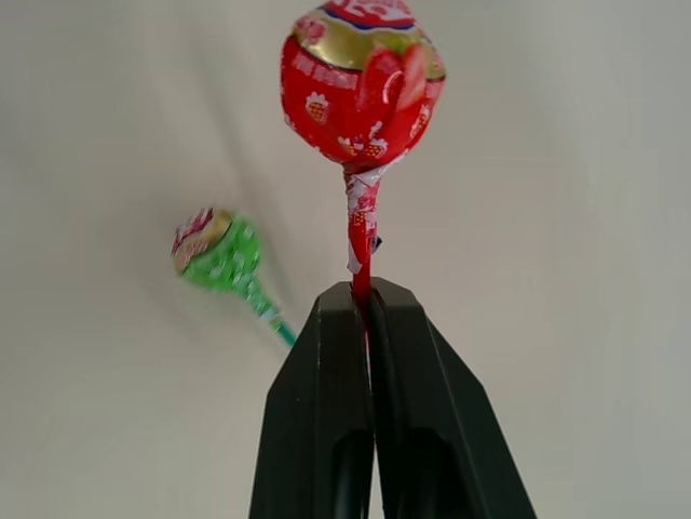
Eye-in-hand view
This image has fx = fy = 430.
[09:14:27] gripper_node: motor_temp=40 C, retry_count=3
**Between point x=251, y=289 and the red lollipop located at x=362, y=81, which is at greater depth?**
point x=251, y=289

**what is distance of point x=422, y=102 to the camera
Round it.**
7 cm

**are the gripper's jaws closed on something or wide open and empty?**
they're closed, pinching a stick between them.

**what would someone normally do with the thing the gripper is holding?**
it's a sweet treat that you unwrap and lick or suck on.

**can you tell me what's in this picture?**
a dark two-fingered gripper holds a red-wrapped lollipop by its stick, with a green-wrapped one lying on a plain pale surface below.

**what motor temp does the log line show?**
40 c

